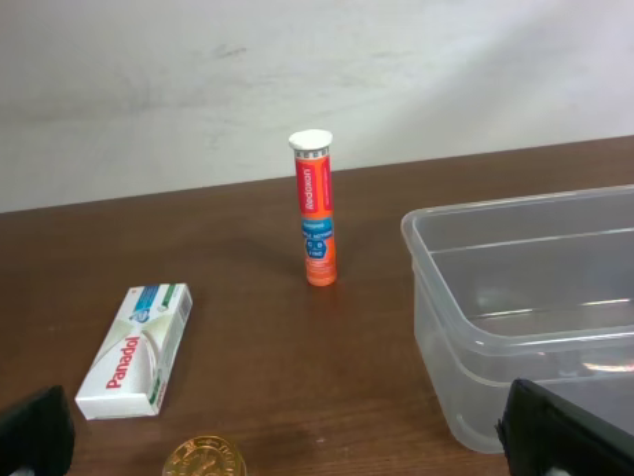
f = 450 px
Prompt: Moving the box seen at (123,387) the greatest distance sideways to touch a side border, which border, left or right, would it touch?
Response: Right.

Prompt: For the box seen at (123,387) to come late in a sideways sweep across the picture, which side should the sweep start on, left or right?
Response: Right.

